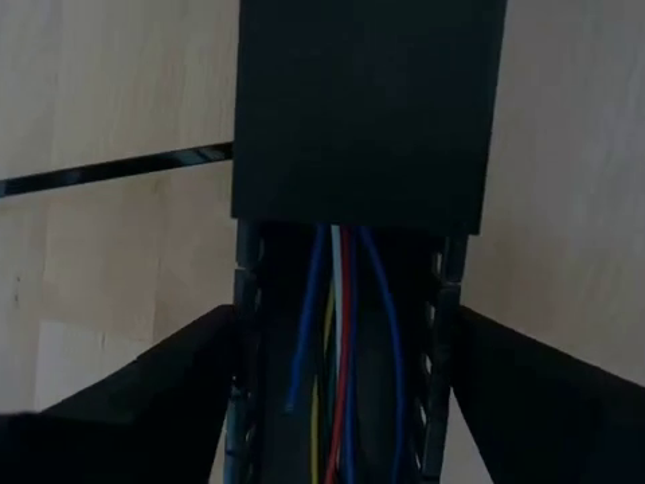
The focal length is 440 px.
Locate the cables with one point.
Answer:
[340, 351]

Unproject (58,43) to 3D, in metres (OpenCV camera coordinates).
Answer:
(-0.085, -0.064, 0.136)

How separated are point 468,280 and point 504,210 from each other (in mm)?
23

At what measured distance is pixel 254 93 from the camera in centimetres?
8.3

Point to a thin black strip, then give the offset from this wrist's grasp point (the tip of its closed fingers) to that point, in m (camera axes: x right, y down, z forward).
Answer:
[46,182], offset (-0.098, -0.040, 0.032)

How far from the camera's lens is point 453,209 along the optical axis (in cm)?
8.6

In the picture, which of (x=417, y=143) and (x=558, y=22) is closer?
(x=417, y=143)

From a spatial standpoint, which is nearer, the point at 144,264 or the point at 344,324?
the point at 344,324

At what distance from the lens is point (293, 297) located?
0.357 feet

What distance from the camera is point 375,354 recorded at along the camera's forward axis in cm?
11.0

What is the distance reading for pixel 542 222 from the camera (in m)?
0.13

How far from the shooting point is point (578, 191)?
12.6 centimetres

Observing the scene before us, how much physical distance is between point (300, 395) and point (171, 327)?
5.6 centimetres

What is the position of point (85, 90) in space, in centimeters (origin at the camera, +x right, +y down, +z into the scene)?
(-7.7, -4.9, 13.7)

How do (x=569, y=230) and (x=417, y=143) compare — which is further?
(x=569, y=230)

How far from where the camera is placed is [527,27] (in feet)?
0.40

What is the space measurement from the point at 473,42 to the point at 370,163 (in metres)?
0.03

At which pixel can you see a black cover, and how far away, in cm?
(367, 108), 8.3 cm

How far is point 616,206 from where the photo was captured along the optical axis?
0.13 metres

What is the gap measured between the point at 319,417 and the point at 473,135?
79 mm
